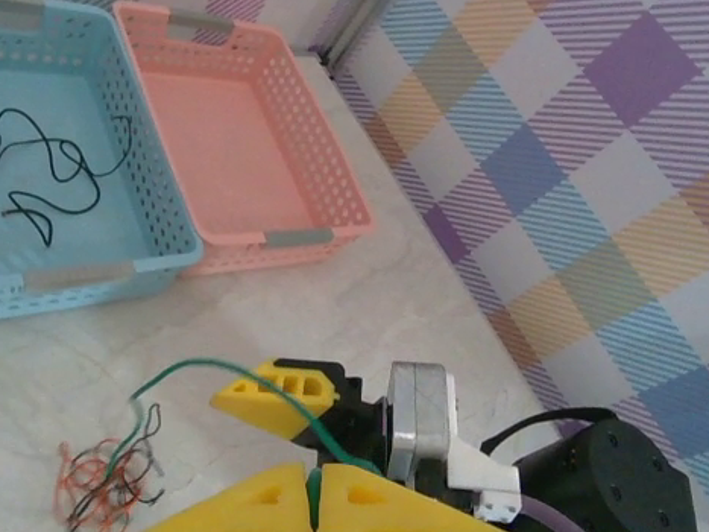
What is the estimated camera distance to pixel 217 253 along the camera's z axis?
53.0cm

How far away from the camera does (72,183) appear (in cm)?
54.1

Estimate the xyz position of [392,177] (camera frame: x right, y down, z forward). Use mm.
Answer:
(51, -123, 836)

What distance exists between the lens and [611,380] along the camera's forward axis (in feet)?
2.50

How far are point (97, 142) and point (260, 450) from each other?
341 mm

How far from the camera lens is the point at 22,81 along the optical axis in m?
0.57

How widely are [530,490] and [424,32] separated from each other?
2.301 ft

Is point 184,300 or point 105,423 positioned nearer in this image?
point 105,423

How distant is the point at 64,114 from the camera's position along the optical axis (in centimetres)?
57.4

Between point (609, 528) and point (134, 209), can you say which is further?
point (134, 209)

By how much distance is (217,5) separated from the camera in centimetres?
73.7

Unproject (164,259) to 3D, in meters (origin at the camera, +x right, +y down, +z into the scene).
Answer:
(-0.150, -0.005, 0.460)

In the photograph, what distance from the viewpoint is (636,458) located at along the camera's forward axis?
28.6 centimetres

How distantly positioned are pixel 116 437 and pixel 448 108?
24.22 inches

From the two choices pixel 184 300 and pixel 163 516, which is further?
pixel 184 300

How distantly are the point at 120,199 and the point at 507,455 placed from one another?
19.51 inches

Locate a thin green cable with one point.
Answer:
(219, 364)

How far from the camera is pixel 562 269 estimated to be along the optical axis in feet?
2.55
